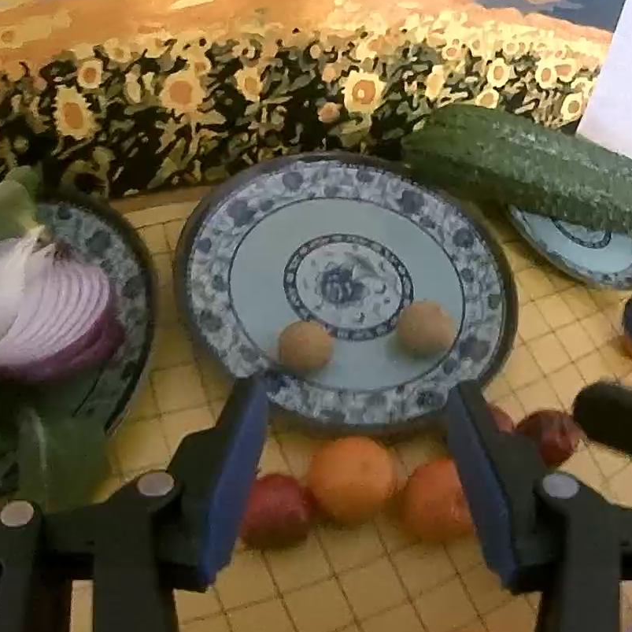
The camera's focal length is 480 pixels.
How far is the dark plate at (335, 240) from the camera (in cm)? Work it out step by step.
Real span ≈ 17.1 cm
Edge pixels: (200, 203), (488, 379)
Span in pixels = √((488 − 200)² + (379 − 203)²) = 338 px
Depth = focal length × real span / span in pixels = 480 × 17.1 / 338 = 24.3 cm
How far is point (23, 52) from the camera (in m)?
0.18
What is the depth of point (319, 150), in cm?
29.0
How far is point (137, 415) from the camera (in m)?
0.19
